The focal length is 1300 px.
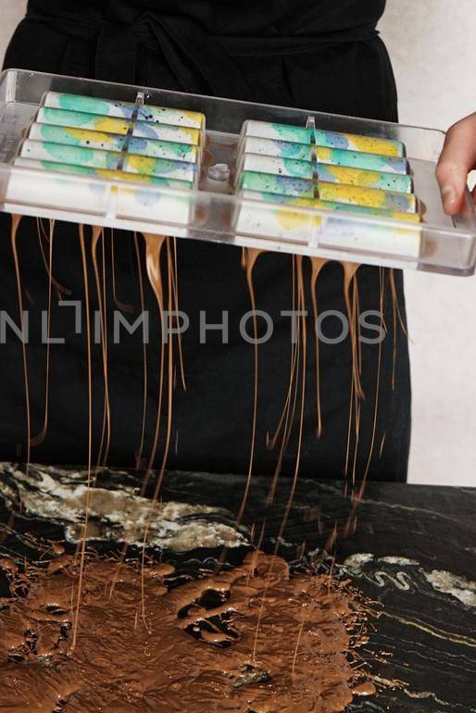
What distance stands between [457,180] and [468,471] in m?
1.26

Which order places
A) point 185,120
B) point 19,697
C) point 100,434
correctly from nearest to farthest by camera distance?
point 19,697
point 185,120
point 100,434

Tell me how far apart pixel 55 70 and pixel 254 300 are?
309 millimetres

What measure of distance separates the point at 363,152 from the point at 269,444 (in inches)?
14.6

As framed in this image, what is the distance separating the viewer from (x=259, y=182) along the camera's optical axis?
102 centimetres

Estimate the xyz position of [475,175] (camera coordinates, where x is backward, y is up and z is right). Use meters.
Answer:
(-2.04, 0.28, 0.37)

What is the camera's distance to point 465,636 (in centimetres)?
107

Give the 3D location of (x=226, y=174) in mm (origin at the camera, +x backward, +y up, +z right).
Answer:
(-1058, 148, -9)

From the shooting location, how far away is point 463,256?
98 centimetres

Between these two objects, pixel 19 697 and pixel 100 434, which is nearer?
pixel 19 697

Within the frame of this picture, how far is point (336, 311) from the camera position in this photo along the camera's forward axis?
135 cm

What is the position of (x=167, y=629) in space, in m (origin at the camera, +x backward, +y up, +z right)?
(-1.03, -0.22, -0.06)

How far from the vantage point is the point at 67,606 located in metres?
1.05

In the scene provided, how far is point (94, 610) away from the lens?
105 centimetres

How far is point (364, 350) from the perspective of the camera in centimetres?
138

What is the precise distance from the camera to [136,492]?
1242 mm

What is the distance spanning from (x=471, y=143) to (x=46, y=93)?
369 mm

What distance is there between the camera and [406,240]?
968mm

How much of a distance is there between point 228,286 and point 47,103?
1.08 feet

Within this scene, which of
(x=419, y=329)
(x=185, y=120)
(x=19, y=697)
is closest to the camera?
(x=19, y=697)

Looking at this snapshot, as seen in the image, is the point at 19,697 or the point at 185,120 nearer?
the point at 19,697

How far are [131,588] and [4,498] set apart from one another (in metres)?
0.19

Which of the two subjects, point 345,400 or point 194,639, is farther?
point 345,400
